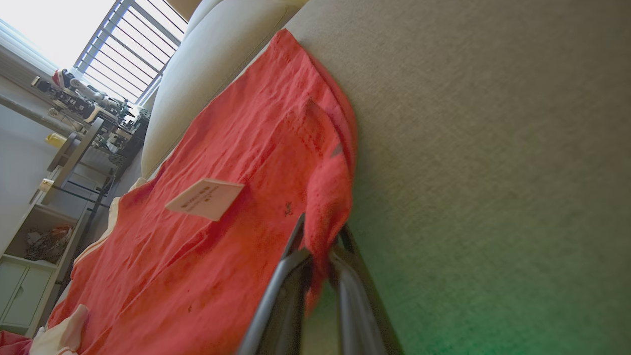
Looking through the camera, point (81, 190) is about 210.9 centimeters away.
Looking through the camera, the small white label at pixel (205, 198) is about 13.5 centimeters away.
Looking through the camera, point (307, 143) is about 12.5 centimeters away.
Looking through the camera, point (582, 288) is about 6.3 centimeters away.
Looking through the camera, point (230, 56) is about 54.4 centimeters away.
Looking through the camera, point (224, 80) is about 52.1 centimeters away.
